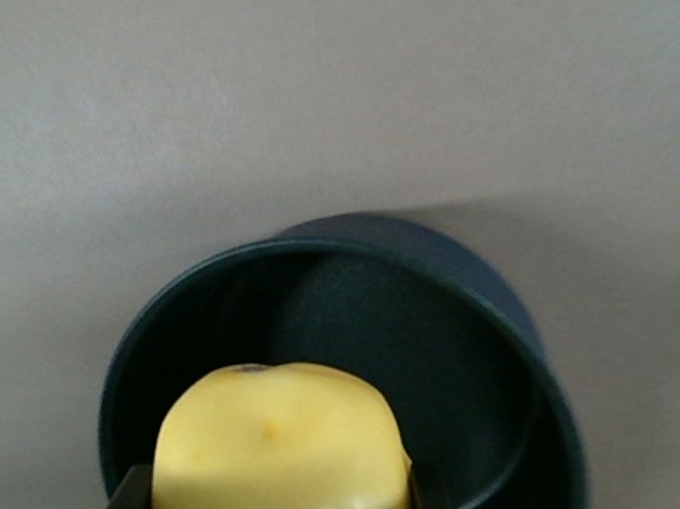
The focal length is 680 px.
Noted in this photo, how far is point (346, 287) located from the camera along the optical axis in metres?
0.300

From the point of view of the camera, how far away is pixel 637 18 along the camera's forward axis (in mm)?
252

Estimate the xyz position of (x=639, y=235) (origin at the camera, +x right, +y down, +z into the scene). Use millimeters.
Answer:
(119, -8, 268)

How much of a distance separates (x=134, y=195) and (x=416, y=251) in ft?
0.500

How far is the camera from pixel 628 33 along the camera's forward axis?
25.4cm

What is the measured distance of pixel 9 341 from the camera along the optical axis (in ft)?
1.144

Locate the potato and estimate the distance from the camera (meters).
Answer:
(280, 499), 0.135 meters

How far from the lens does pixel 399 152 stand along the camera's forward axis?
0.282 metres

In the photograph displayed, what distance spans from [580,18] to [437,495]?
19.6cm

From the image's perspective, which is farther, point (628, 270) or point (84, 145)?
point (84, 145)

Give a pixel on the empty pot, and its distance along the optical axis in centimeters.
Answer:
[346, 336], 30.3 centimeters

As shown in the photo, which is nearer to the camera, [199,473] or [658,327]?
[199,473]

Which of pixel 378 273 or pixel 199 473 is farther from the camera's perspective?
pixel 378 273

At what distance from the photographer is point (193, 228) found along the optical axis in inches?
12.24

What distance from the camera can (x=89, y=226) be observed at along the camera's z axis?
0.324 metres

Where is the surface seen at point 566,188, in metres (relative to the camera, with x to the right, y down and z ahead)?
(0.090, -0.027, 0.270)

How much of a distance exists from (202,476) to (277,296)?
171 millimetres

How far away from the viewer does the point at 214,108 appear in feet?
0.974

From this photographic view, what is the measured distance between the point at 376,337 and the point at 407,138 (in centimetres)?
8.9
